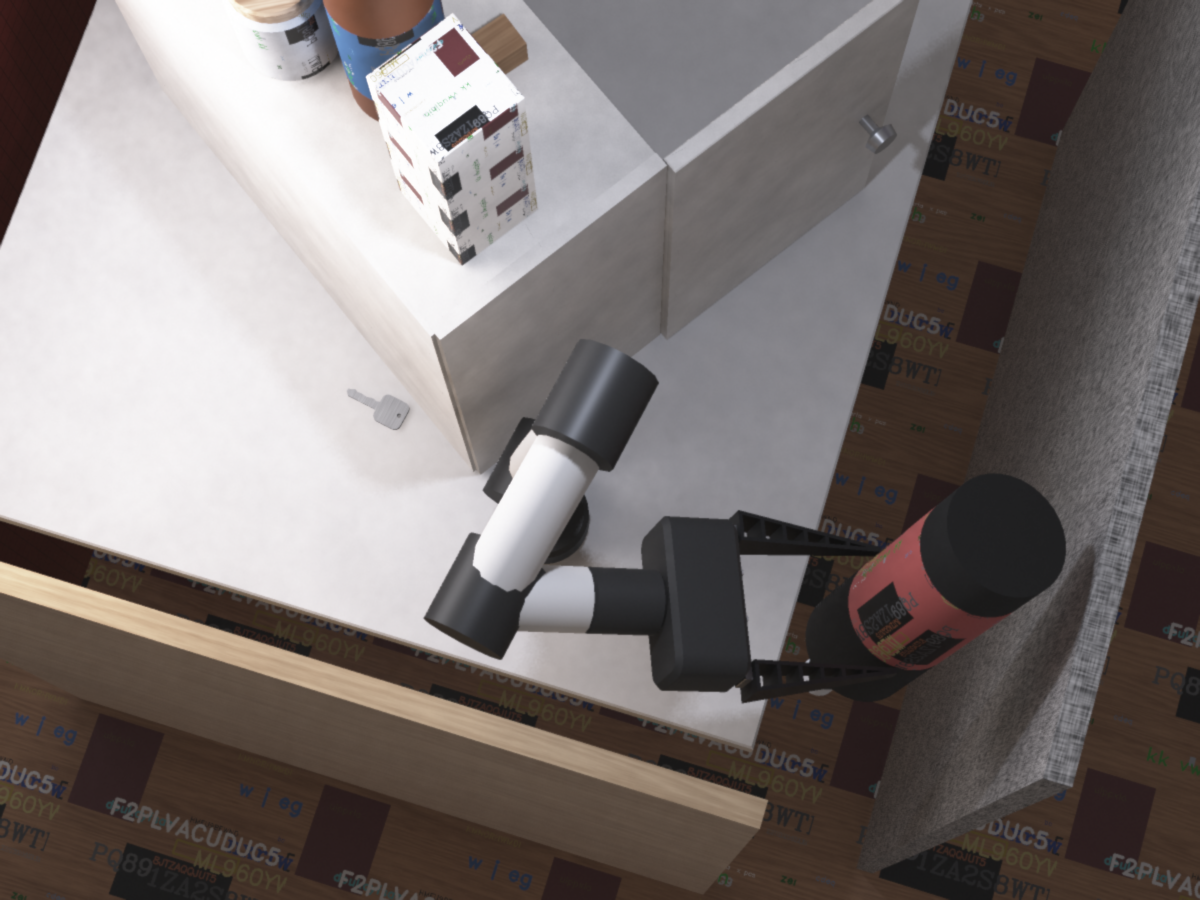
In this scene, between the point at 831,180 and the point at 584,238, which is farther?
the point at 831,180

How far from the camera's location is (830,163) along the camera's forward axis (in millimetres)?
1831

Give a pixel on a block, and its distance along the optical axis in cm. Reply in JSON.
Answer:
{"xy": [502, 43], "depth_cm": 154.6}

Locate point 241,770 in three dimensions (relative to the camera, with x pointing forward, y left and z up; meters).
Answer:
(2.678, 0.440, -0.393)

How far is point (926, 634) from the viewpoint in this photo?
150.0 cm

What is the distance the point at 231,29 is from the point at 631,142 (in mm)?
303

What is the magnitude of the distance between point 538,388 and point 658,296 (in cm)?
12.9

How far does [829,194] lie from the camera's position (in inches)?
75.60

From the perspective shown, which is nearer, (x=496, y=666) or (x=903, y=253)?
(x=496, y=666)

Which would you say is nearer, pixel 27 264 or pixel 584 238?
pixel 584 238

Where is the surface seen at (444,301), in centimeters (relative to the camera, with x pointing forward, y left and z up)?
(153.1, 10.9, 10.4)

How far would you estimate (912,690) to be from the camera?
8.525 ft

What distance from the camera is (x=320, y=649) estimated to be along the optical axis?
2.712 meters

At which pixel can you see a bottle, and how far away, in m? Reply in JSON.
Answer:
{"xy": [940, 584], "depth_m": 1.450}

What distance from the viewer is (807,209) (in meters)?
1.911

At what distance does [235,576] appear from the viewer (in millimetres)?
1916

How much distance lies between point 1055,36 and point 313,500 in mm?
1415

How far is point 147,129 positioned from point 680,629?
2.706 ft

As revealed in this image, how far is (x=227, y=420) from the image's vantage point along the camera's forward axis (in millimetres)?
1949
